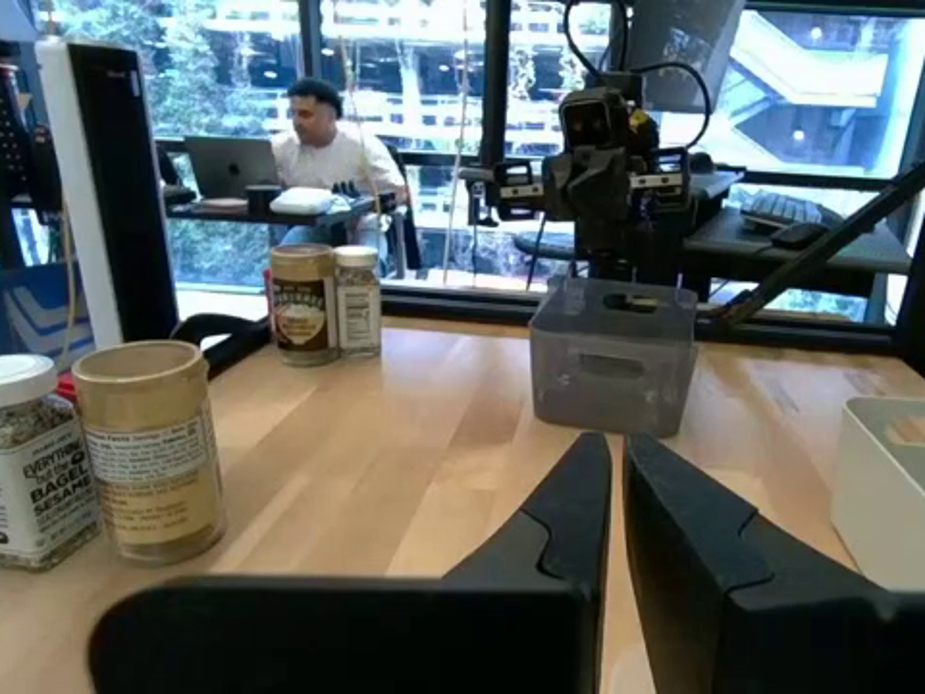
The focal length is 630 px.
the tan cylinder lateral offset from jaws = 20.8 cm left
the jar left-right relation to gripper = left
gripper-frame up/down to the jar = 10.1 cm down
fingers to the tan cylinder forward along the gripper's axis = 18.1 cm
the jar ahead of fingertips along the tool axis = 17.2 cm
